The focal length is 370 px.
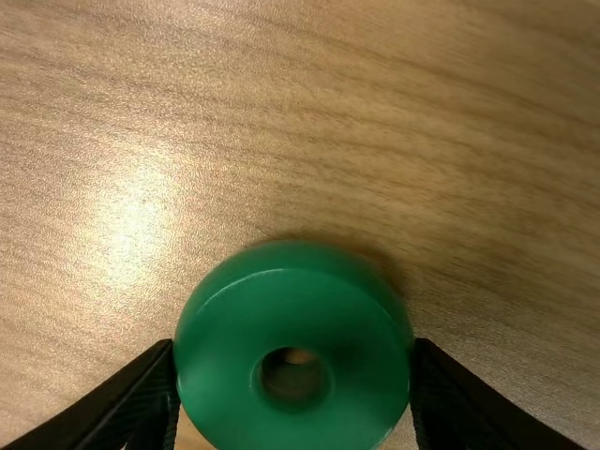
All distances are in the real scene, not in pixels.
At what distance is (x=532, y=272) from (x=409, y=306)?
0.03 meters

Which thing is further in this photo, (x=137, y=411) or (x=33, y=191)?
(x=33, y=191)

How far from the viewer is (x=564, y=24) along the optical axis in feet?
0.27

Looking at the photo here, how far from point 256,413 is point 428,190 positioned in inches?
2.69

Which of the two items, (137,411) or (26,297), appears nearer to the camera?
(137,411)

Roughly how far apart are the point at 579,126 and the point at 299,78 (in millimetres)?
67

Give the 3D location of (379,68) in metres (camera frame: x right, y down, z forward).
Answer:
(0.020, -0.037, 0.085)

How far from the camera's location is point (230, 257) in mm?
91

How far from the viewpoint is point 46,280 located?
0.10 metres

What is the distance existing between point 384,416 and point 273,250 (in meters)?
0.05

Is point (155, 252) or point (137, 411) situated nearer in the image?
point (137, 411)

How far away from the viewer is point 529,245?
0.09m

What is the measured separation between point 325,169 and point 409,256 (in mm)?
31

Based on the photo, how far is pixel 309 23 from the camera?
0.273 feet

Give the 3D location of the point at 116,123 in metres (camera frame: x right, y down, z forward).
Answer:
(-0.044, -0.026, 0.090)

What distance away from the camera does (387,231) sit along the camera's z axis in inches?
3.65

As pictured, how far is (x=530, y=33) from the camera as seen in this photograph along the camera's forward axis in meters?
0.08

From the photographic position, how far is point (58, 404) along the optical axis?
10.9 centimetres

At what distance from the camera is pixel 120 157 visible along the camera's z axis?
9.2 cm

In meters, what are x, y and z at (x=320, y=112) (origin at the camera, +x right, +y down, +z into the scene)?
(0.006, -0.027, 0.087)

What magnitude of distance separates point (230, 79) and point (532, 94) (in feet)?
0.23
